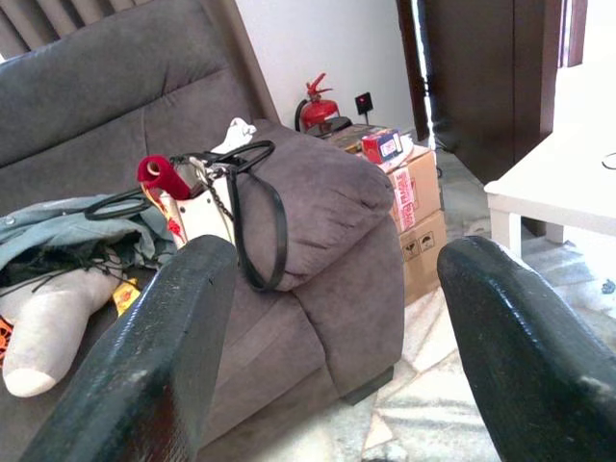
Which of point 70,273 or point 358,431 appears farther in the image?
point 358,431

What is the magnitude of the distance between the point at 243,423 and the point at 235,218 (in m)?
0.409

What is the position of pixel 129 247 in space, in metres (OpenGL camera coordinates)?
(-0.388, -0.038, -0.839)

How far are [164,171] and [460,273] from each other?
48.9 cm

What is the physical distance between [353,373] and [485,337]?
0.850 metres

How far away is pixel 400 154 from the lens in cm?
100.3

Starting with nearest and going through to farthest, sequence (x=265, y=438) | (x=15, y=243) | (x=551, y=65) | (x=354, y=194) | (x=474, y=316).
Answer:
1. (x=474, y=316)
2. (x=354, y=194)
3. (x=15, y=243)
4. (x=265, y=438)
5. (x=551, y=65)

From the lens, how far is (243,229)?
76.5 cm

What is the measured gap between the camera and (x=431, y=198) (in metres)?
1.060

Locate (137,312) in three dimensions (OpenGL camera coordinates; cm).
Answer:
(-2.9, -1.4, -6.5)

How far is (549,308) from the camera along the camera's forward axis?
6.5 cm

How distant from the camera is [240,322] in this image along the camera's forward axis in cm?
70.3

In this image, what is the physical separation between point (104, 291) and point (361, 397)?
2.067 feet

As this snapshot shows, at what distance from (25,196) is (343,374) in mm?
879

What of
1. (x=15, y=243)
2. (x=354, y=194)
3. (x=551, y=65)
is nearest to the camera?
(x=354, y=194)

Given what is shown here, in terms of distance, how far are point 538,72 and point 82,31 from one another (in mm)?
1154

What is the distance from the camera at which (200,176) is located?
0.806 meters

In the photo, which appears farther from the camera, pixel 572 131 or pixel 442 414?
pixel 572 131

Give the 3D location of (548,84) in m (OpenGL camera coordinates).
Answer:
(0.603, 0.371, -0.991)

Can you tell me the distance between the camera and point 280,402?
0.803 metres

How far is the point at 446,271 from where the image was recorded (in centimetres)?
9.8

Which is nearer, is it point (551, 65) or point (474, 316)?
point (474, 316)

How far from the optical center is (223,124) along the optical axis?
3.485ft
